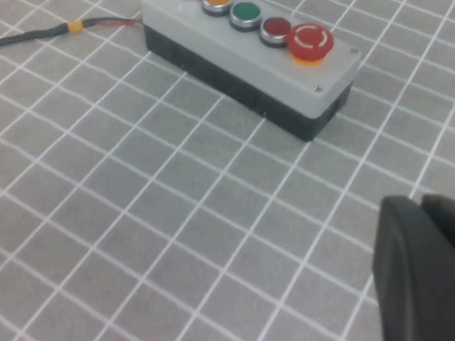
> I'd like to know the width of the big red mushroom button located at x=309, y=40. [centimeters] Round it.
4 cm
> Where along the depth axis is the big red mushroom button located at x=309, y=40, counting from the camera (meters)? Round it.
0.45 m
